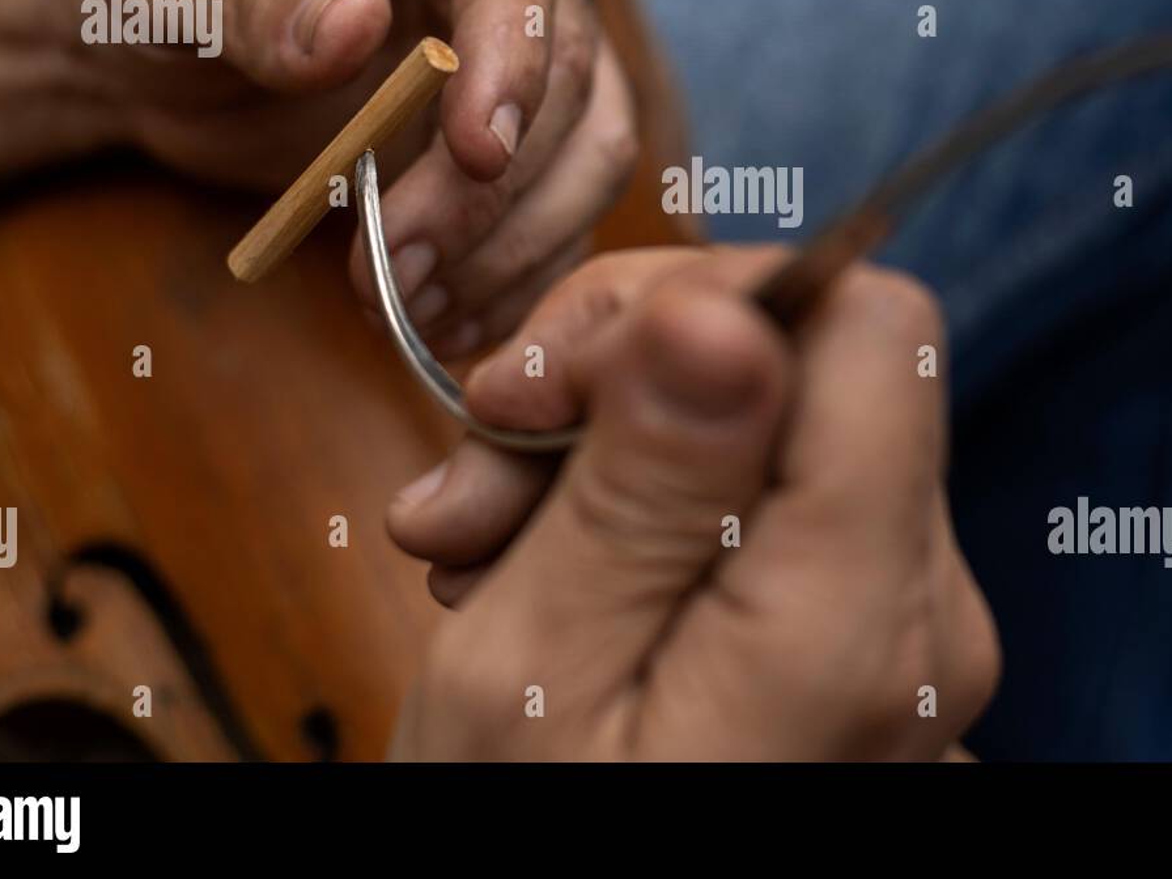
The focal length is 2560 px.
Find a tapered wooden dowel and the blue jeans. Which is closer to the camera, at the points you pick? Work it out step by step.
Tapered wooden dowel: pixel (342, 160), depth ≈ 45.8 cm
Blue jeans: pixel (1034, 206), depth ≈ 73.0 cm
Compare the depths: 45.8 < 73.0
Closer to the camera: tapered wooden dowel
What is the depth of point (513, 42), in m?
0.489
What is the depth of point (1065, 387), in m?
0.759
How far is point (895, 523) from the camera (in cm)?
41.3
